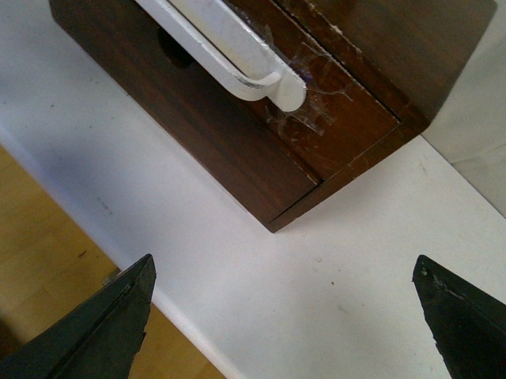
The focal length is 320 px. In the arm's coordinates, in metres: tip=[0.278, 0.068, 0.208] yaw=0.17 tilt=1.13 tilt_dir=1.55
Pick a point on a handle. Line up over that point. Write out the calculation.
Handle: pixel (274, 80)
Spot straight below the gripper: (162, 342)
Gap right in the image ≈ 0.019 m
Gap up in the image ≈ 0.138 m
Image right, in the arm's axes = (cos(yaw), sin(yaw)) = (cos(0.17), sin(0.17)) = (0.986, 0.169)
Image up, in the arm's axes = (-sin(yaw), cos(yaw)) = (-0.169, 0.986)
Move = gap right × image right + gap up × image up = 0.019 × (0.986, 0.169) + 0.138 × (-0.169, 0.986) = (-0.005, 0.139) m
Target = tip + move = (0.278, 0.068) + (-0.005, 0.139) = (0.273, 0.207) m
Length of the move = √((-0.005)² + 0.139²) = 0.139 m
Lined up to begin with (within 0.02 m)? 0.139 ≥ 0.02, so no
